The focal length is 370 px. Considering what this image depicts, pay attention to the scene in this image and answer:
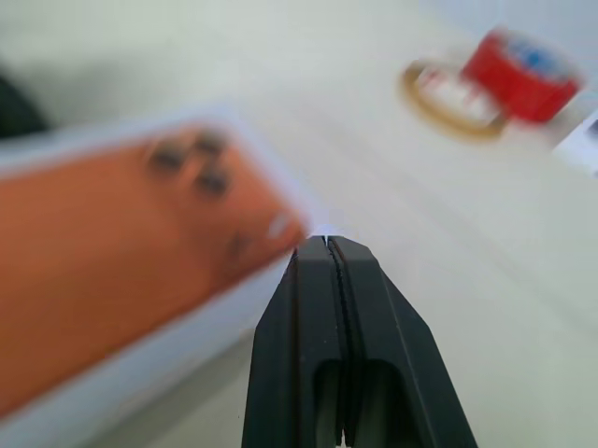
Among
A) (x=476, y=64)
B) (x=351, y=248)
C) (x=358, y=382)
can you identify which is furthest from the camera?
(x=476, y=64)

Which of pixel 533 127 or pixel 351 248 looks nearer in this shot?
pixel 351 248

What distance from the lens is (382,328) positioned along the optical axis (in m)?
0.063

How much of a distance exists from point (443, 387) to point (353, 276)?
2.5cm

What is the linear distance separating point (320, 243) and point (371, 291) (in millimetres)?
23

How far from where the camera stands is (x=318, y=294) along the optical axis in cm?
6.8

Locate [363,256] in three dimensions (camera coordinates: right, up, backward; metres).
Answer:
(0.015, -0.007, -0.079)

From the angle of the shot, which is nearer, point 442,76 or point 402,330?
point 402,330

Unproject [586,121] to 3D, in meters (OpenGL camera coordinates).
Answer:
(0.293, 0.102, -0.365)

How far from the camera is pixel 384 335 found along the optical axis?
61mm

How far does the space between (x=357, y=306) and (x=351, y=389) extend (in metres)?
0.014

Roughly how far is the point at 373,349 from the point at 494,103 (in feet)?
1.347

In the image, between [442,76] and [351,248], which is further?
[442,76]

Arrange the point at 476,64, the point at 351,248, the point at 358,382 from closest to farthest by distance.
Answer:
the point at 358,382 → the point at 351,248 → the point at 476,64

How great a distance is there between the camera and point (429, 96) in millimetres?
352

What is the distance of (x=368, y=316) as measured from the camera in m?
0.064

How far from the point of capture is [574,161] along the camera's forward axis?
1.186 ft

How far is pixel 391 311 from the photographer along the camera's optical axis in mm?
66

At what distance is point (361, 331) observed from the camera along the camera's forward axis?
62 mm

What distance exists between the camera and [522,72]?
36.8 cm

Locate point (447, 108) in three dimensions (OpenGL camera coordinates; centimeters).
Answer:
(14.2, 10.7, -33.9)
